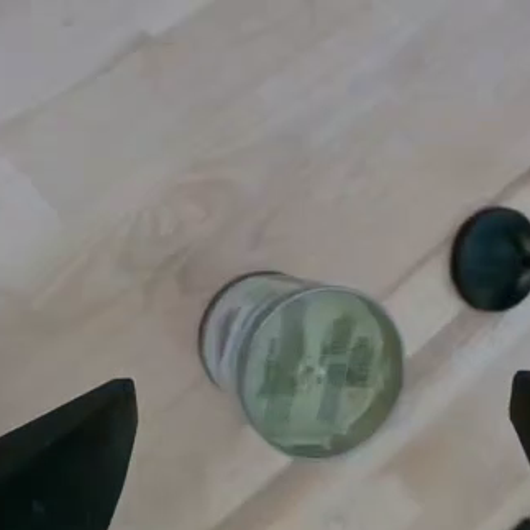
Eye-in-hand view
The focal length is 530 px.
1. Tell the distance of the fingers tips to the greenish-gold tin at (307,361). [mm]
107 millimetres
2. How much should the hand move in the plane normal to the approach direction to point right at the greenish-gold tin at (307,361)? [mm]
right by 4 millimetres, down by 42 millimetres
